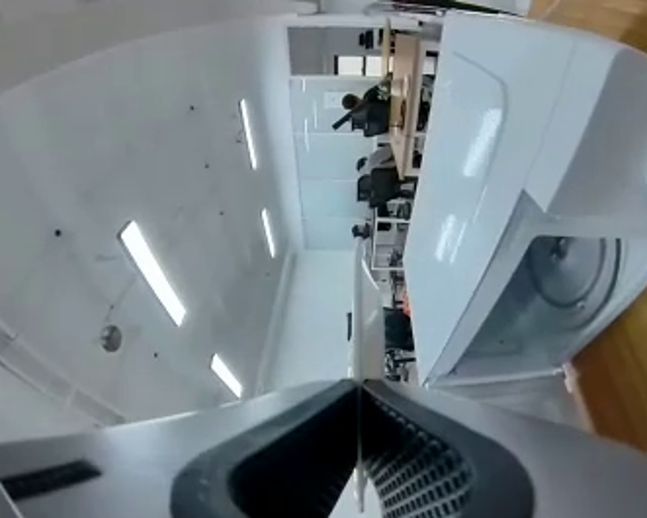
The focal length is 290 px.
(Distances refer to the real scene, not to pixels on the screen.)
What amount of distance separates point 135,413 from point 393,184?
3.882 meters

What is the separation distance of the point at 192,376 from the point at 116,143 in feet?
10.817

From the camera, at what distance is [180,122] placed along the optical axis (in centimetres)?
352.1

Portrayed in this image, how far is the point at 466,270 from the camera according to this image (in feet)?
0.813

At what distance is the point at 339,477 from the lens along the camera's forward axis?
0.095 meters

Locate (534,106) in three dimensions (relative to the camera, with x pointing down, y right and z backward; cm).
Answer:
(-8.8, 11.9, -13.0)

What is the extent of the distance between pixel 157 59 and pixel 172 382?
13.202ft

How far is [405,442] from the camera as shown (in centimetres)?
7.8

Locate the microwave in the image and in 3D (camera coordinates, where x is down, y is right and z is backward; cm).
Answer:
(561, 176), at (-4.0, 11.8, -11.5)

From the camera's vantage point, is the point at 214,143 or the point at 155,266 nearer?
the point at 155,266

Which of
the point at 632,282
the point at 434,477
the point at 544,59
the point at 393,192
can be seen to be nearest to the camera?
the point at 434,477

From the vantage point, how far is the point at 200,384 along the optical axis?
172.15 inches

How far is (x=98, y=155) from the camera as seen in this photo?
7.879 feet

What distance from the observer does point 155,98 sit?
2.963 m

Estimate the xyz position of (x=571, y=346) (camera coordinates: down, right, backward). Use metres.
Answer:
(0.135, 0.354, -0.330)

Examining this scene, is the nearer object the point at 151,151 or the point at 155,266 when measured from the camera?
the point at 155,266

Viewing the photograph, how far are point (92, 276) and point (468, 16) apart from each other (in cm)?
326.9

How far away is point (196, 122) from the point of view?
12.631ft
